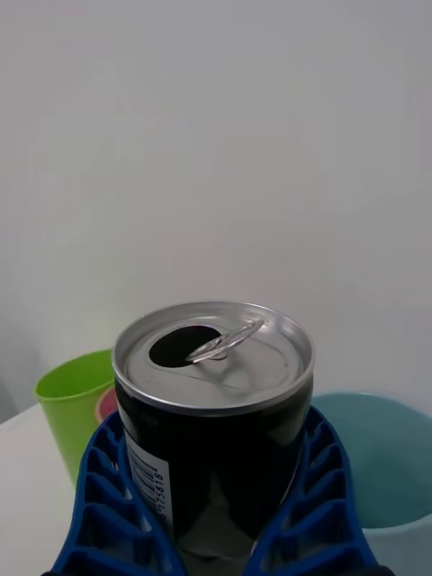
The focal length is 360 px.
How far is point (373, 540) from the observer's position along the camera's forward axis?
0.756 ft

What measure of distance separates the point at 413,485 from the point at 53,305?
0.754 meters

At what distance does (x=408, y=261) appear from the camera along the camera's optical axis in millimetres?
332

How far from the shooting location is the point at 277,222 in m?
0.404

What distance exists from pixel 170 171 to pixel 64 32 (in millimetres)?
295

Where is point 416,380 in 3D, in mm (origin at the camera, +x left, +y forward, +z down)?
(-211, 362, 93)

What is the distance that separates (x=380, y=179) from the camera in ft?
1.077

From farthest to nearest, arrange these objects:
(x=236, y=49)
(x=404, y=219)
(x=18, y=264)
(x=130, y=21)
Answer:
(x=18, y=264)
(x=130, y=21)
(x=236, y=49)
(x=404, y=219)

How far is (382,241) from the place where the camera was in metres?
0.342

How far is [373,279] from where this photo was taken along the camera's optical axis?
35.8 centimetres

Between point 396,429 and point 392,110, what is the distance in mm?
301

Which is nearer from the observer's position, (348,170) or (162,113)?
(348,170)

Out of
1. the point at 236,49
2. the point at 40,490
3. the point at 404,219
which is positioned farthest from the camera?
the point at 40,490

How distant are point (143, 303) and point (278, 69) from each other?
0.399 meters

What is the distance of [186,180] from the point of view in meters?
0.467

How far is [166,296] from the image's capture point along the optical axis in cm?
56.5

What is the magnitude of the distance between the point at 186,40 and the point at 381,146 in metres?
0.267

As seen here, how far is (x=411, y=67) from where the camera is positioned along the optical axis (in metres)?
0.298

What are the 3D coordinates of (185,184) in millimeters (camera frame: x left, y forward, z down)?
(35, 470, -142)

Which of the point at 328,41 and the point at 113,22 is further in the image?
the point at 113,22

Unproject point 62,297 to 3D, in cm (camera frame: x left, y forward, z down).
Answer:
(33.1, 78.1, 1.5)

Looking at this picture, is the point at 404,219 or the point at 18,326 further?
the point at 18,326

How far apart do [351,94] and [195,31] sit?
0.206m
